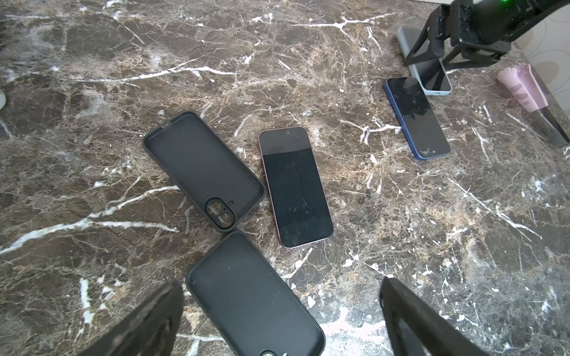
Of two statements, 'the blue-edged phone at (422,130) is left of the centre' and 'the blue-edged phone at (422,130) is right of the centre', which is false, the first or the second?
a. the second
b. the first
b
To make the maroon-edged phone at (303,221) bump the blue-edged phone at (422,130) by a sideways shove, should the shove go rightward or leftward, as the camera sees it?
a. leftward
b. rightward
b
